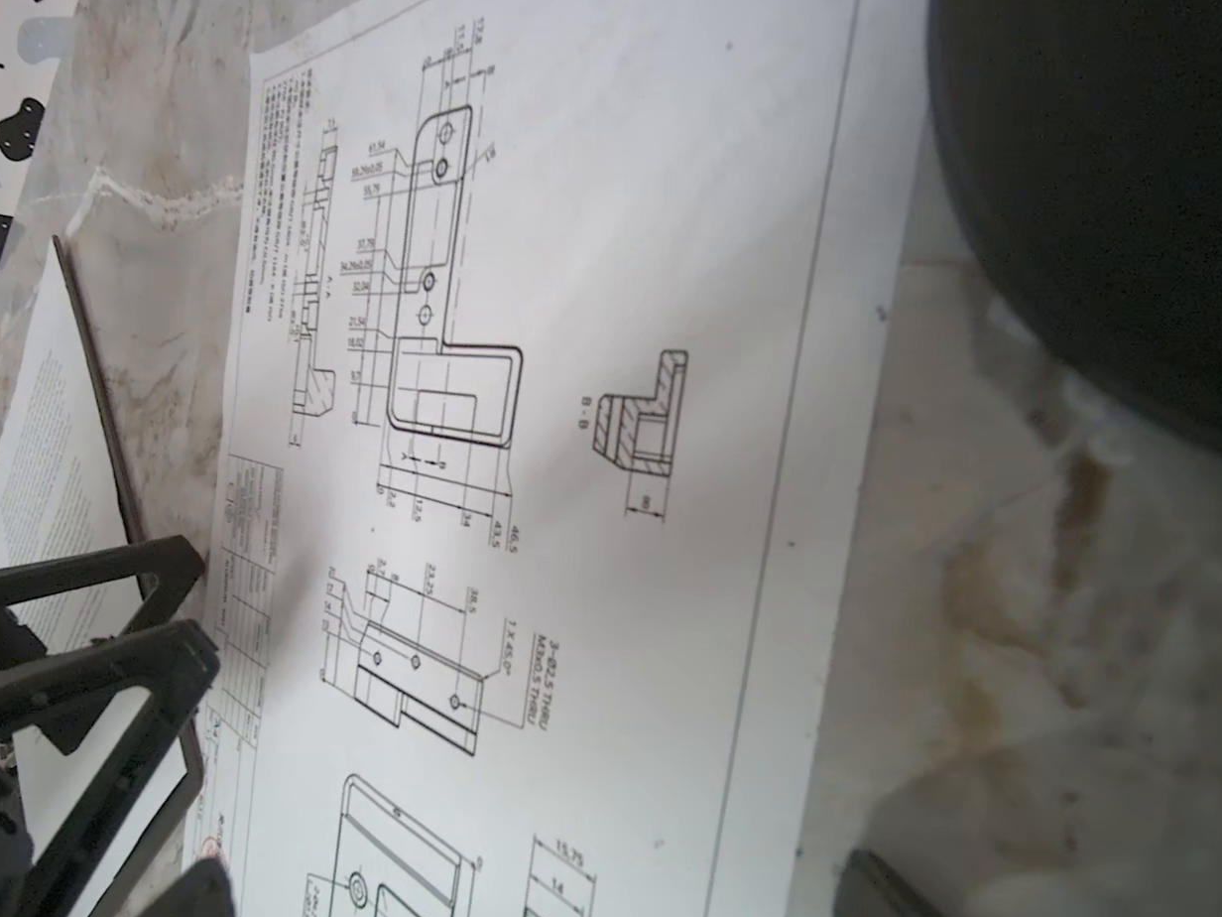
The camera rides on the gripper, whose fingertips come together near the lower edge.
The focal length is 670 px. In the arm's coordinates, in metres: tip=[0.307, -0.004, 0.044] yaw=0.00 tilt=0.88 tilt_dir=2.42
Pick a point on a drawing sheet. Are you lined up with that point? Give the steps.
Drawing sheet: pixel (580, 157)
Spot straight below the gripper: (645, 824)
Offset right in the picture ≈ -0.012 m
Offset up in the picture ≈ 0.117 m
Picture right, in the arm's axes = (cos(yaw), sin(yaw)) = (cos(0.00), sin(0.00)) = (1.000, 0.000)
Picture up, in the arm's axes = (-sin(yaw), cos(yaw)) = (0.000, 1.000)
Move = offset right * picture right + offset up * picture up = -0.012 * (1.000, 0.000) + 0.117 * (0.000, 1.000) = (-0.012, 0.117) m
Target = tip + move = (0.307, -0.004) + (-0.012, 0.117) = (0.295, 0.113) m
Distance to move = sqrt((-0.012)^2 + 0.117^2) = 0.118 m
Lined up (within 0.02 m)? 0.118 >= 0.02, so no
